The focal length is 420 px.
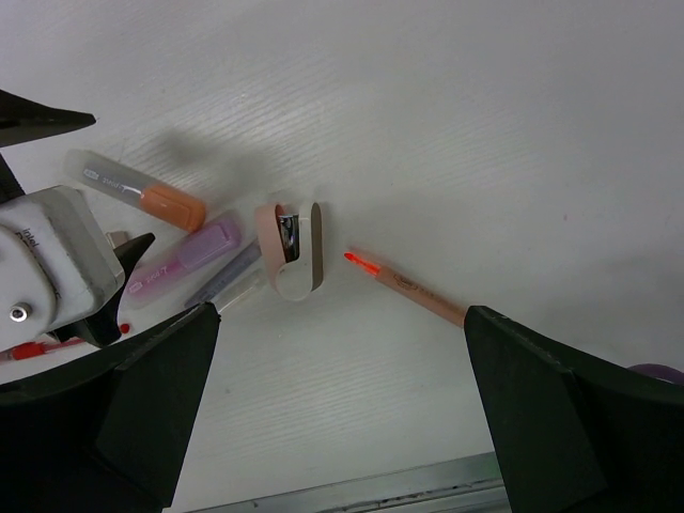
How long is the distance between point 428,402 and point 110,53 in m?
0.340

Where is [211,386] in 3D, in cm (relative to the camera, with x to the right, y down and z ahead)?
(-9.9, 10.3, 32.7)

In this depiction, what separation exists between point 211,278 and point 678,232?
30.6cm

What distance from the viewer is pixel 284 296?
0.908 feet

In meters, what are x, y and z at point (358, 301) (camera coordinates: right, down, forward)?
(0.014, 0.033, 0.293)

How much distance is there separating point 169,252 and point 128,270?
6.7 cm

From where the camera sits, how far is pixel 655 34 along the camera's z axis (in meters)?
0.235

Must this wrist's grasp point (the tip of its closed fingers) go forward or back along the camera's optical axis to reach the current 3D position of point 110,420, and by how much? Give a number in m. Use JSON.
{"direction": "back", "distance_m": 0.066}

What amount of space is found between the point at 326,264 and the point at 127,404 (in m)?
0.209

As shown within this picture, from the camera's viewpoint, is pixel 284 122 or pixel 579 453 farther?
pixel 284 122

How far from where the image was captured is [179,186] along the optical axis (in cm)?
30.9

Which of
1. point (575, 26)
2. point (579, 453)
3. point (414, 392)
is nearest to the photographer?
point (579, 453)

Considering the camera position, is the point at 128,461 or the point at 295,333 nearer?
the point at 128,461

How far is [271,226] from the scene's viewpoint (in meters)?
0.275

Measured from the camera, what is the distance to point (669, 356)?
257 mm

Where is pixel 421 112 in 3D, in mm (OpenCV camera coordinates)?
(53, -90, 267)

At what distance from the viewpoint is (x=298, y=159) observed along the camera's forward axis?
288mm

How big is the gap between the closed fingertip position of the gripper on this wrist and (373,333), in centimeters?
15.1

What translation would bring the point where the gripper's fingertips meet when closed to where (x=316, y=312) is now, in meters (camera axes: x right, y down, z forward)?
(-0.015, 0.020, 0.152)

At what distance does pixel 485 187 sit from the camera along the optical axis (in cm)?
26.5

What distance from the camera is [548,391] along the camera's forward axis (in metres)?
0.088

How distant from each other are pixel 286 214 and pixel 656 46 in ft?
0.790

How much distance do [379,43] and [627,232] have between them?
7.58 inches

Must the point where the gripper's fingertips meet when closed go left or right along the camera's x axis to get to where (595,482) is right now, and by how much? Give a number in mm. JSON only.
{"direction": "right", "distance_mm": 45}

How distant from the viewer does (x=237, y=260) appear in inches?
11.80

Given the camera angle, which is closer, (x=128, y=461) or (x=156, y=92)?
(x=128, y=461)

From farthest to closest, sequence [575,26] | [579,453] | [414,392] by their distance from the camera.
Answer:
[414,392], [575,26], [579,453]
